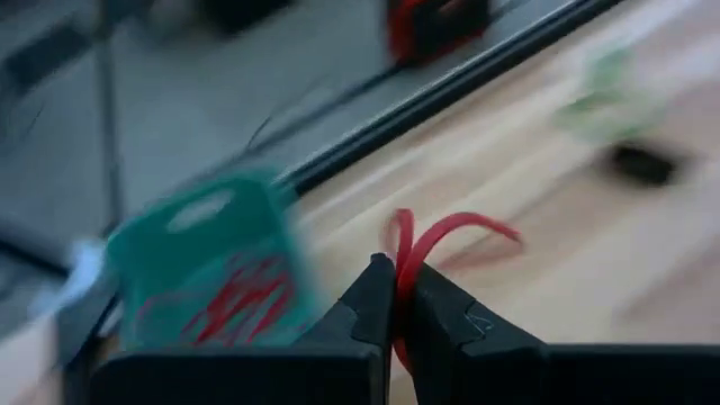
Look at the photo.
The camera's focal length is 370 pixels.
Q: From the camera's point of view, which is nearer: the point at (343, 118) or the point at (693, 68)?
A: point at (693, 68)
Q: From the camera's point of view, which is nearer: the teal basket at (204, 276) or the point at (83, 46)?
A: teal basket at (204, 276)
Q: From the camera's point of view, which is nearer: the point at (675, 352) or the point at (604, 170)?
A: point at (675, 352)
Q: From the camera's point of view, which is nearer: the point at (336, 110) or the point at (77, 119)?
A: point at (336, 110)
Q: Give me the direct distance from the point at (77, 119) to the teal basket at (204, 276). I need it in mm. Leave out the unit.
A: 2510
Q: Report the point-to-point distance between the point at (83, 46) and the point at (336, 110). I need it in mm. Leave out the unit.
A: 2411
